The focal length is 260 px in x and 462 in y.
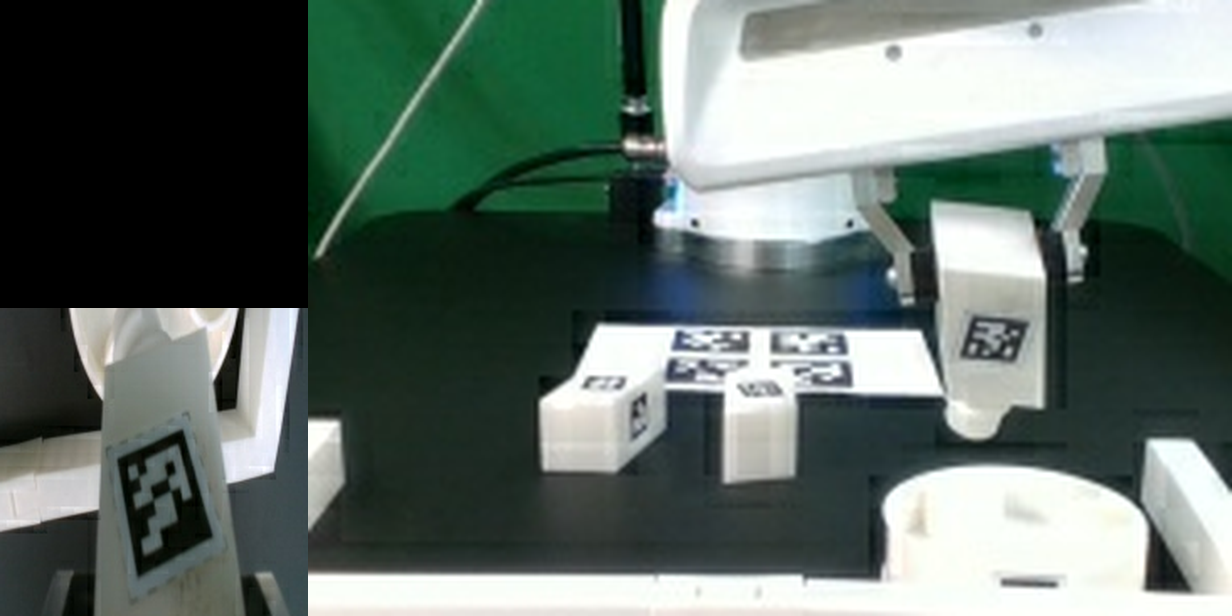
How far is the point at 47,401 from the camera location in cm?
18.7

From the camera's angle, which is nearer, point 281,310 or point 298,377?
point 281,310

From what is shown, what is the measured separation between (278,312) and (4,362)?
0.588 feet

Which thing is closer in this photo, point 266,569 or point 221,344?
point 221,344

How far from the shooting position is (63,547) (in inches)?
8.83

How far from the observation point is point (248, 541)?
0.265 meters

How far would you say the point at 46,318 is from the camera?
6.76 inches

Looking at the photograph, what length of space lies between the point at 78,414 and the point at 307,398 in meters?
0.190

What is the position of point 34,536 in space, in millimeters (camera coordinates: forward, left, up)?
(216, 98, -34)

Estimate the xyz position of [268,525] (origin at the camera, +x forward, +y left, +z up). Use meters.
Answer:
(0.264, -0.111, -0.035)

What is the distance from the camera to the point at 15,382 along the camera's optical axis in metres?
0.179

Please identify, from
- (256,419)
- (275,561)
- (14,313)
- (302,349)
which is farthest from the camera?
(275,561)

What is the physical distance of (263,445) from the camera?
0.649ft

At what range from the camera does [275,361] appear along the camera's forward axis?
179 mm

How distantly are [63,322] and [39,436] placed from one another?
0.168 ft

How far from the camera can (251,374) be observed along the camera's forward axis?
19.4 centimetres

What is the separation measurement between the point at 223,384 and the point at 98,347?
9.9cm

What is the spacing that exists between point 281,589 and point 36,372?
0.890 ft

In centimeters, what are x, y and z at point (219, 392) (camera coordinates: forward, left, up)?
(21.2, -5.2, 3.1)

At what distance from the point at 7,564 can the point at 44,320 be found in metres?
0.120

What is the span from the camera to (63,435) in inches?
7.70

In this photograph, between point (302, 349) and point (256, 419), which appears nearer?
point (256, 419)

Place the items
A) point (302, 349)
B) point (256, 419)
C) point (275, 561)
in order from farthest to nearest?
1. point (275, 561)
2. point (302, 349)
3. point (256, 419)
